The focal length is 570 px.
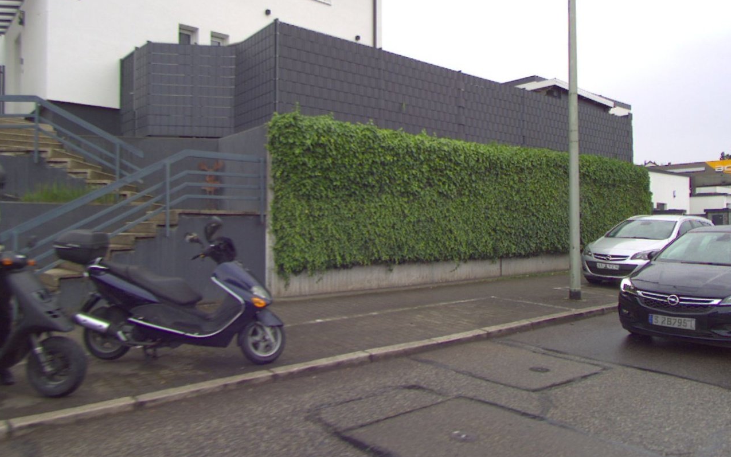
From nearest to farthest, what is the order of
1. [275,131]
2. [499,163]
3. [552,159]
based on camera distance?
1. [275,131]
2. [499,163]
3. [552,159]

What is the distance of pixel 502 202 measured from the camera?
13038 millimetres

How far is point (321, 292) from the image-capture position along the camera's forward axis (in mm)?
10199

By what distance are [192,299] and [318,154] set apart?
4777 mm

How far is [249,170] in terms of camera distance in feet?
33.2

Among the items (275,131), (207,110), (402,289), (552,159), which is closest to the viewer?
(275,131)

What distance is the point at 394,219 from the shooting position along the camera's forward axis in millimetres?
10938

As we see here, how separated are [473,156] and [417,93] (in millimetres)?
1799

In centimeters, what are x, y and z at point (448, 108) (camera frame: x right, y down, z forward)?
(191, -266, 1297)

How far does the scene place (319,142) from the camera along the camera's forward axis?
9680 millimetres

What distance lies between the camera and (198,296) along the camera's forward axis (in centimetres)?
546

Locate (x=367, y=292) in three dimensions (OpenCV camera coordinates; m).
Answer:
(0.03, 1.11, 10.36)

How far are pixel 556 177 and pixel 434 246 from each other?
4.66 metres

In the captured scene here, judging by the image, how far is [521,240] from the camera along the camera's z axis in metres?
13.6

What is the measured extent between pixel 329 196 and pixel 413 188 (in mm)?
2008

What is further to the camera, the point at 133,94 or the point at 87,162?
the point at 133,94

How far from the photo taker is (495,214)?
12.9m

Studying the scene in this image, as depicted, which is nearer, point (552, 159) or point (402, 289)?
point (402, 289)

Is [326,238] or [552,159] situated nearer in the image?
[326,238]

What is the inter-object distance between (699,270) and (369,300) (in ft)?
15.4

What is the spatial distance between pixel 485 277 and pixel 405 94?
426cm

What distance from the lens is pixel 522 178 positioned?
13.6 meters

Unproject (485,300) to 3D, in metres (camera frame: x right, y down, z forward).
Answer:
(2.04, 1.16, 9.64)
